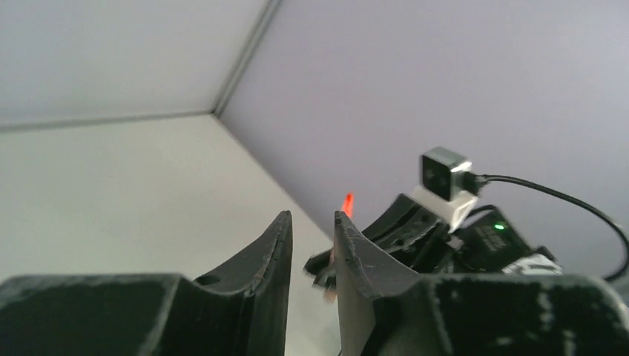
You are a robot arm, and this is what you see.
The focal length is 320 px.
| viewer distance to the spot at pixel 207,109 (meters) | 0.991 |
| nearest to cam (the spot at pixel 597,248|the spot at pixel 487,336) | spot at pixel 487,336 |
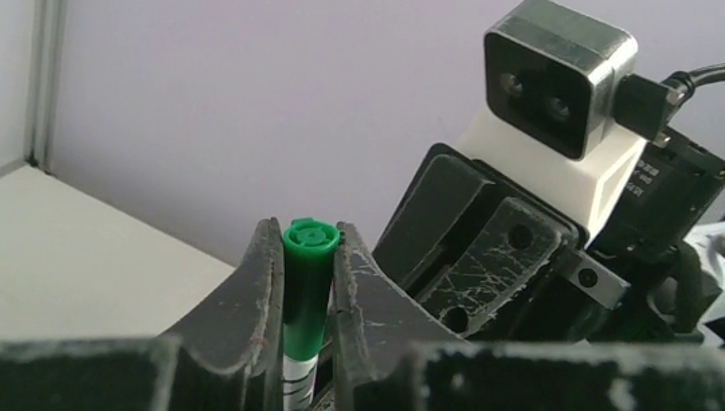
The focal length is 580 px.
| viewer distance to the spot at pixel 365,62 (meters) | 0.719 |
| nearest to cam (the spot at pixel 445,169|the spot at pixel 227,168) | spot at pixel 445,169 |
